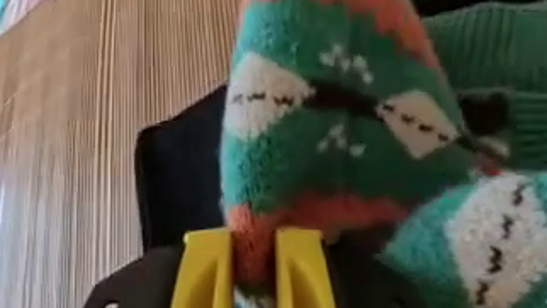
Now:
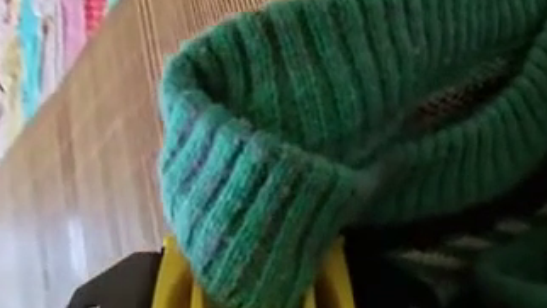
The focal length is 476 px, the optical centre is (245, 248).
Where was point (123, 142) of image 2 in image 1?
[65, 68]
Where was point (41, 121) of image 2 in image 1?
out of view
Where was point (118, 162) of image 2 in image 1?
[57, 84]
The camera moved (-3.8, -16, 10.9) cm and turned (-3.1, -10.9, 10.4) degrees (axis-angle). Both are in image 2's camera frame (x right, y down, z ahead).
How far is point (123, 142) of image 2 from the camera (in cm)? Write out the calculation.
In image 1: (65, 68)
Lens distortion: too large to triangulate
Depth ≈ 76.4 cm
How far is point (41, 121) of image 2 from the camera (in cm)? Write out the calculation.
In image 1: out of view, so can't triangulate
Depth ≈ 104.8 cm
